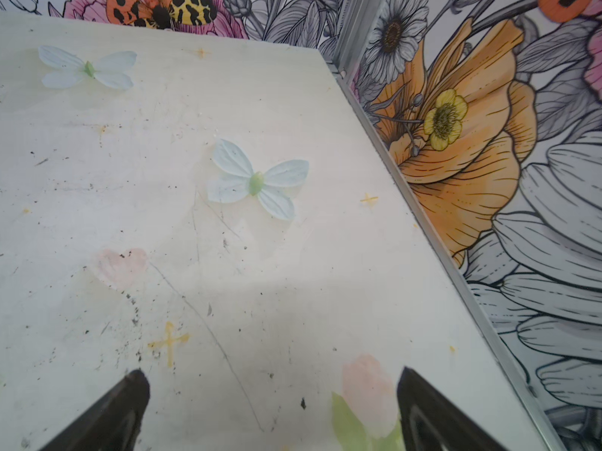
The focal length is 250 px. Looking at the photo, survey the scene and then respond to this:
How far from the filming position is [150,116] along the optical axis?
26.4 centimetres

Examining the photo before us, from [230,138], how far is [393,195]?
0.196m

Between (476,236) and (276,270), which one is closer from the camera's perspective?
(276,270)

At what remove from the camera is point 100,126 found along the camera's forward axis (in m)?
0.237

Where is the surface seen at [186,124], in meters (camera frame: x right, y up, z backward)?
(-0.129, 0.105, -0.273)

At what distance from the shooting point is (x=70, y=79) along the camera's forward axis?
26.0 cm

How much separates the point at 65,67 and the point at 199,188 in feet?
0.742

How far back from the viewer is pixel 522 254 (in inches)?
11.08

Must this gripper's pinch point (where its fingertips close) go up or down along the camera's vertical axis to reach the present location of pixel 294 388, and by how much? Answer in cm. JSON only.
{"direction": "down", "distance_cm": 4.9}

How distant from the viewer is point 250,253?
21.2 cm

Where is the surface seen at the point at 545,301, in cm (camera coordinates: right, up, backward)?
(23.0, -6.8, -26.7)

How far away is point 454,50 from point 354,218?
0.236 m

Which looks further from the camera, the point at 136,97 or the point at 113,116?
the point at 136,97

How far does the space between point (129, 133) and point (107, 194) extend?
0.077 metres

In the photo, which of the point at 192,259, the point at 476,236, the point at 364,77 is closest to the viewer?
the point at 192,259

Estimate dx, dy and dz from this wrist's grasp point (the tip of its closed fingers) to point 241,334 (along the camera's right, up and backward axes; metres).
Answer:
(-0.031, -0.019, -0.084)

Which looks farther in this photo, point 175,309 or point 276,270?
point 276,270

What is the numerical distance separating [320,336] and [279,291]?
45mm

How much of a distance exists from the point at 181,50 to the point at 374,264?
37.1 cm

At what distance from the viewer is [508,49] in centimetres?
28.5

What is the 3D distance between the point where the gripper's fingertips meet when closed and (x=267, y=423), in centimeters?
8.7

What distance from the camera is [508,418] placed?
0.662 ft

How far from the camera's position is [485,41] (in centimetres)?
30.2

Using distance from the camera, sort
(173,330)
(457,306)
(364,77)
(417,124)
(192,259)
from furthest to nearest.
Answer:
(364,77) > (417,124) > (457,306) > (192,259) > (173,330)

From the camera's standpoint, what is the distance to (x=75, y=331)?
14.3 centimetres

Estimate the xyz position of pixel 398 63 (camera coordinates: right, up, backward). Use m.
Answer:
(0.144, 0.228, -0.413)

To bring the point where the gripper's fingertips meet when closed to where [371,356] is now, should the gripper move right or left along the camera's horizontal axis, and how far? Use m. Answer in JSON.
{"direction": "right", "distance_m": 0.065}
